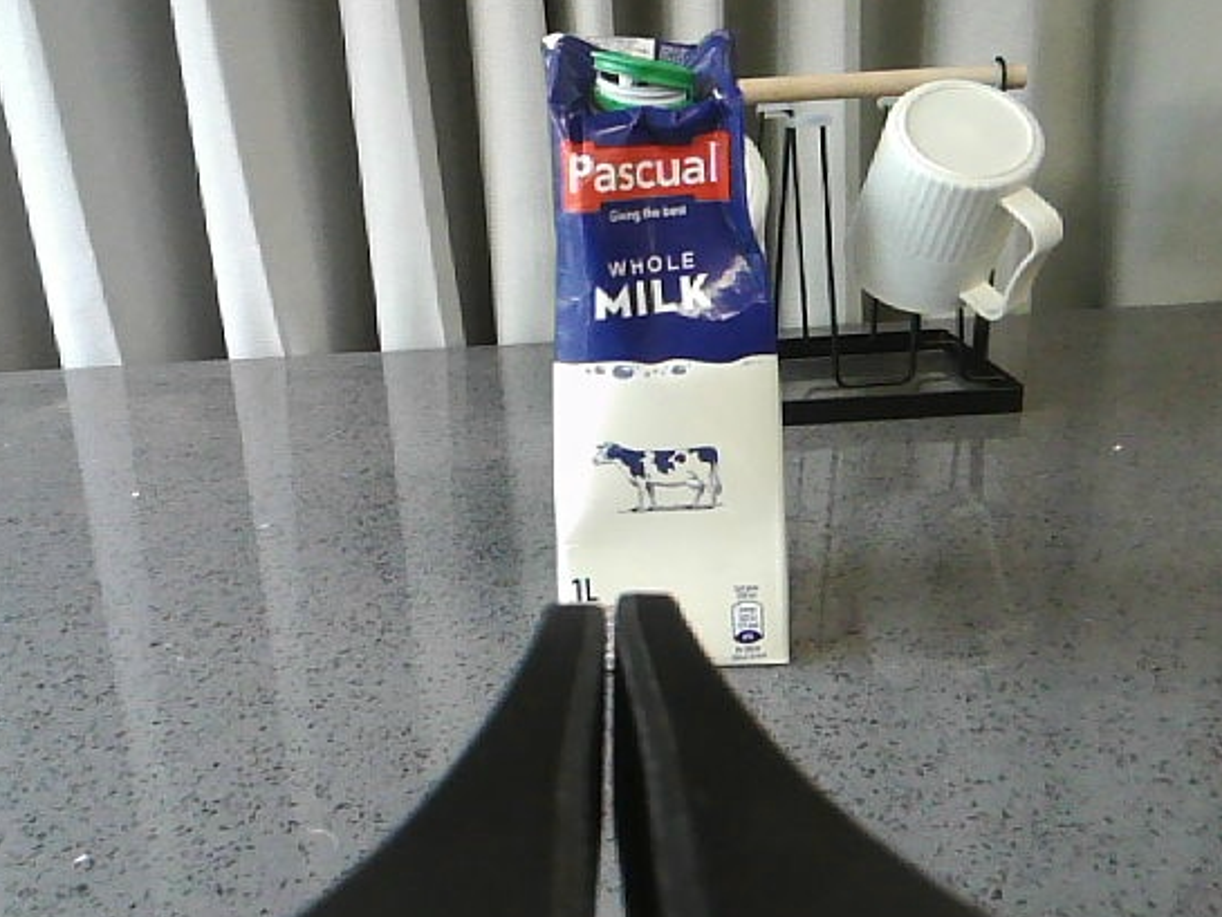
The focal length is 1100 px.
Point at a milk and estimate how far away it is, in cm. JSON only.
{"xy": [664, 350], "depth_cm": 32.2}
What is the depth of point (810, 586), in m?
0.411
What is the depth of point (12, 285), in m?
0.791
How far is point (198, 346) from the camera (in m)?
0.803
